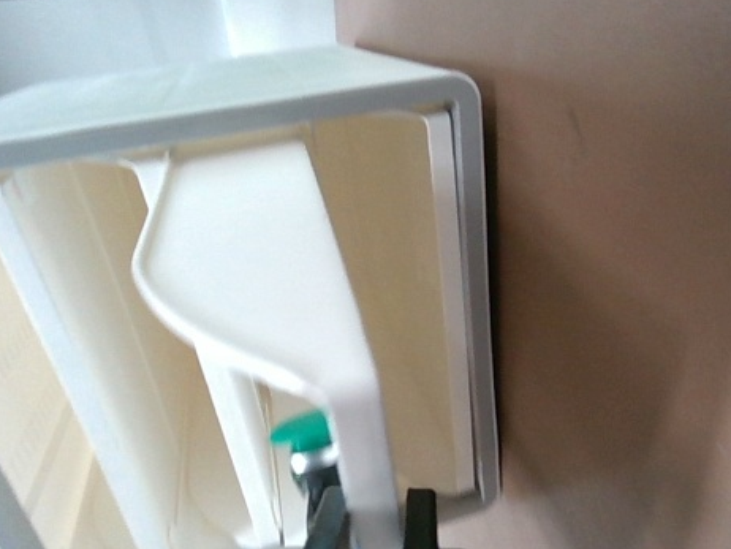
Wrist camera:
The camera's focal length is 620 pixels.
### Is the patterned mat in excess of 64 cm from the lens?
I don't see any patterned mat in this image.

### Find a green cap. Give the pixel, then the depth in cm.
(301,435), 27.3 cm

